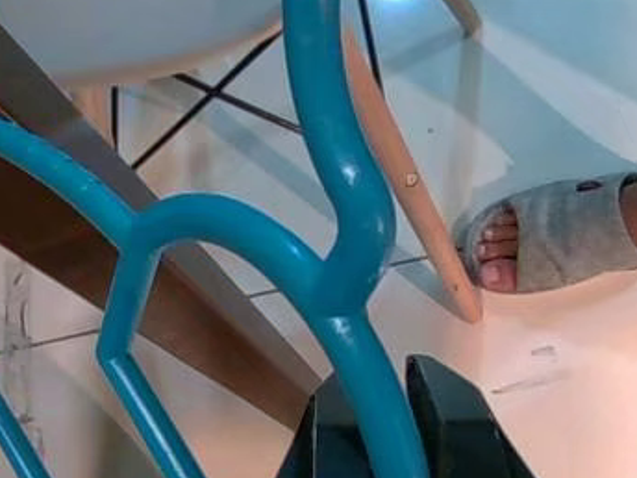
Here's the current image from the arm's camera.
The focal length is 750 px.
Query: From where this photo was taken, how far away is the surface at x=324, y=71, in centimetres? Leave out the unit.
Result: 7.1
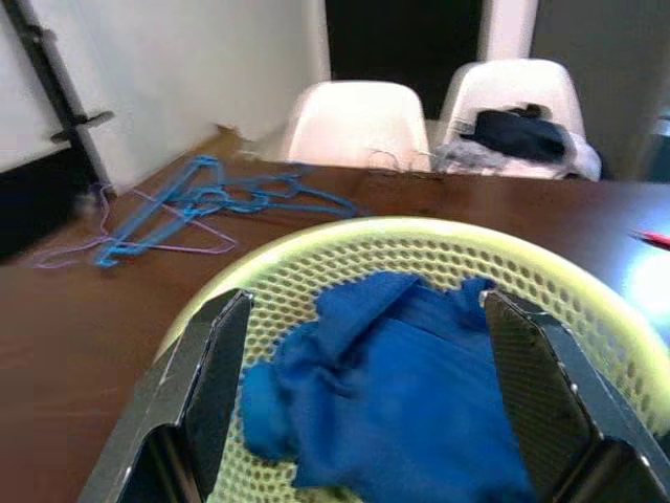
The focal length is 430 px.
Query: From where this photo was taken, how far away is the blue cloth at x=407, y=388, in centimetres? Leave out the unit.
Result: 27.2
